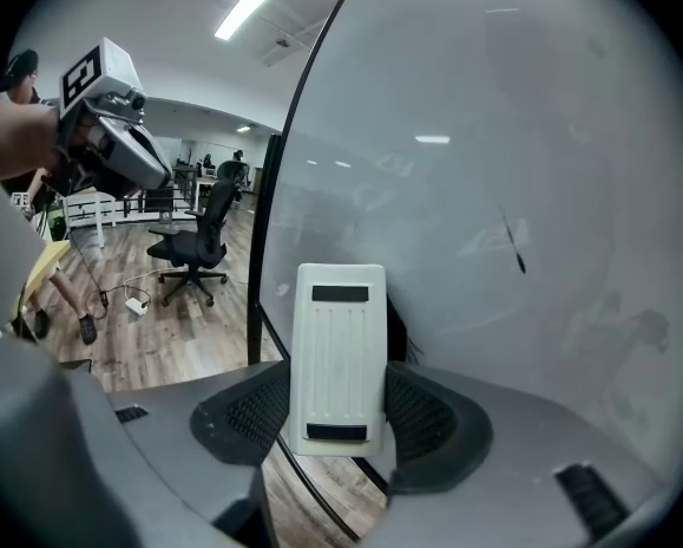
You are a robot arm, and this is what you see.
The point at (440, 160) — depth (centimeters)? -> 9.5
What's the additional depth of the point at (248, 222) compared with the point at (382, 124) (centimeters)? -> 350.7
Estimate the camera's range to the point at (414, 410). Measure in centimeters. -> 6.2
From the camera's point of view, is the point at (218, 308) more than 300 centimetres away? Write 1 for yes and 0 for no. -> 0
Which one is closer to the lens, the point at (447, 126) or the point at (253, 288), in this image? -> point at (447, 126)
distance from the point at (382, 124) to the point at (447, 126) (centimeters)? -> 5.7
